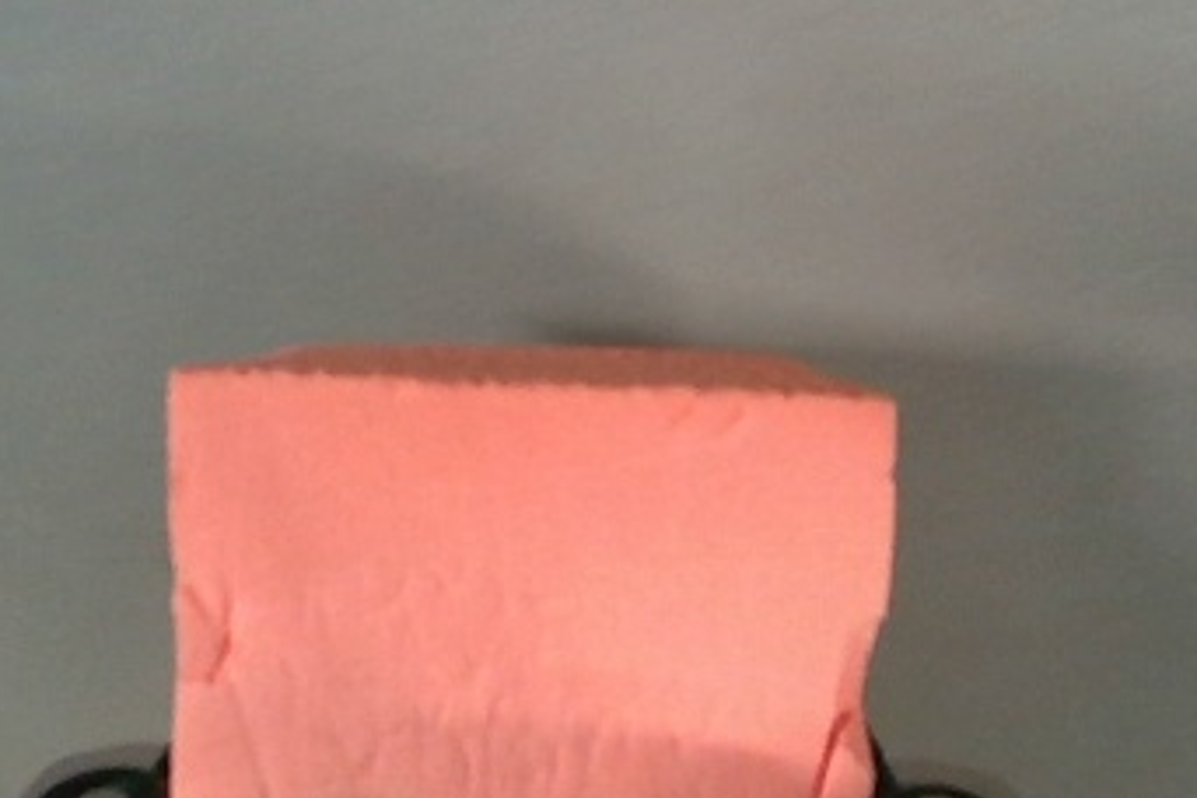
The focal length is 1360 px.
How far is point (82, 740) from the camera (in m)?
0.24
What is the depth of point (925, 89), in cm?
19.6
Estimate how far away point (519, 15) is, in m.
0.21
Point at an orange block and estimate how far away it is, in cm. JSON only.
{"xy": [526, 610], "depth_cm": 10.9}
